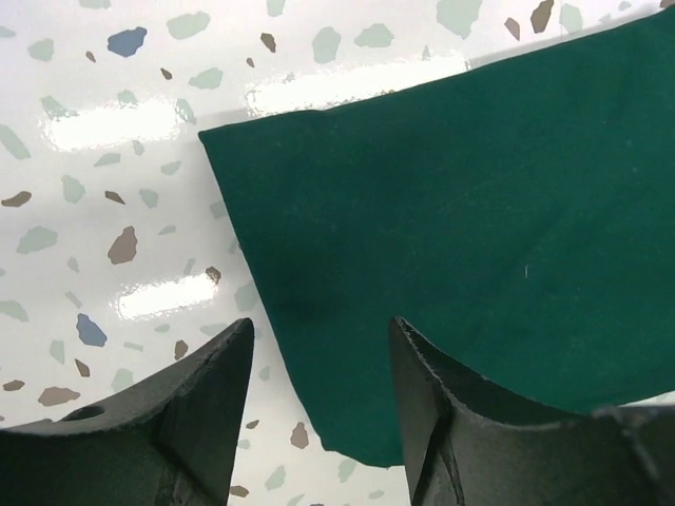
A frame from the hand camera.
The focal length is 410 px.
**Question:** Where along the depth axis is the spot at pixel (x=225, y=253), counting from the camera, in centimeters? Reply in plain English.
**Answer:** From the lens, the spot at pixel (x=225, y=253) is about 23.3 cm away.

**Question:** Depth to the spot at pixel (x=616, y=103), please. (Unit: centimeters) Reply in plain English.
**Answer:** The distance from the camera to the spot at pixel (x=616, y=103) is 21.5 cm.

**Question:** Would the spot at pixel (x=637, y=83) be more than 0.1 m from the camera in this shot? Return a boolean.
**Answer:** true

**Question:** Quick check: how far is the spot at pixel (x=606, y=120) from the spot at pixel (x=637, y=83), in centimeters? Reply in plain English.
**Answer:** The spot at pixel (x=637, y=83) lies at a distance from the spot at pixel (x=606, y=120) of about 2.8 cm.

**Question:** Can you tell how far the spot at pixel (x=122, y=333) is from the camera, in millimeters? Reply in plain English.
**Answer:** In this image, the depth of the spot at pixel (x=122, y=333) is roughly 231 mm.

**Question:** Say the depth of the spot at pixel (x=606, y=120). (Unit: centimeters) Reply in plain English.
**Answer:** The distance between the lens and the spot at pixel (x=606, y=120) is 21.4 cm.

